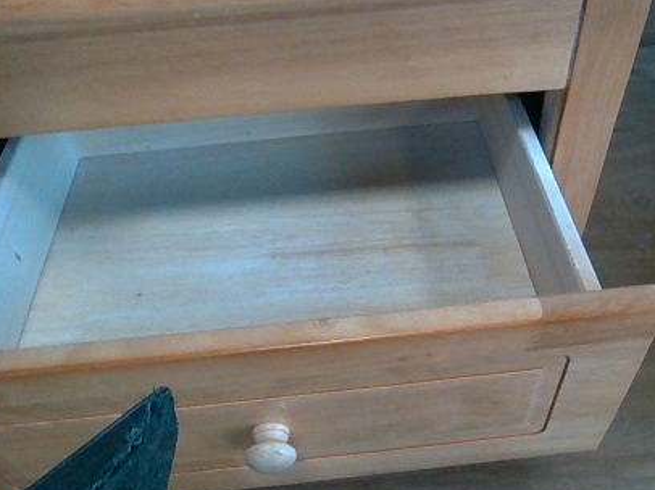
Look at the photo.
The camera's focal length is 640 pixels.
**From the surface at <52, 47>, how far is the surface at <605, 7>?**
Approx. 29.4 centimeters.

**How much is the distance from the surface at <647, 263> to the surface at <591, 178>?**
Approx. 42.3 centimeters.

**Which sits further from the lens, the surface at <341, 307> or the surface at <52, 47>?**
The surface at <341, 307>.

